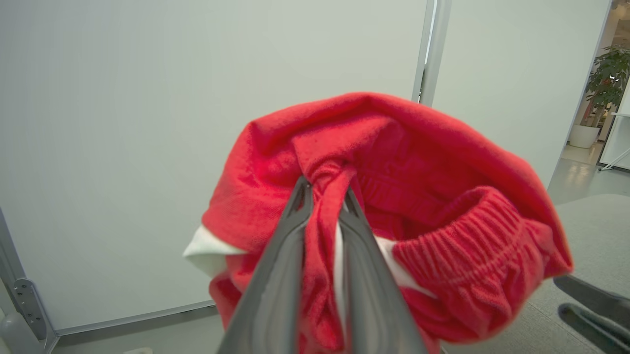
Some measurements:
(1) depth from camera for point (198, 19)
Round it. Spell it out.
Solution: Forty-four centimetres
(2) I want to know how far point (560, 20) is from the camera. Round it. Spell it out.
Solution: Eighty-six centimetres
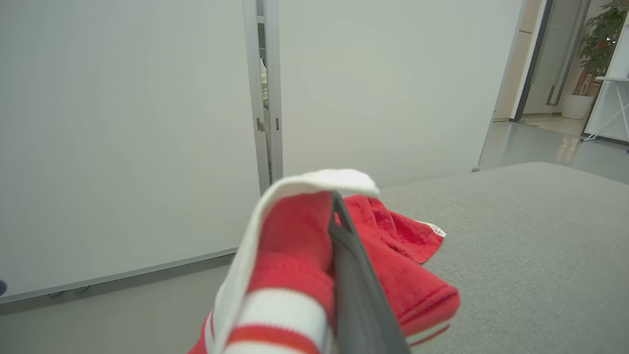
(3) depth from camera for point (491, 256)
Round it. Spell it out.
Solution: Thirty-five centimetres
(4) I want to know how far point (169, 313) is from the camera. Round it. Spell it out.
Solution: Sixty-three centimetres
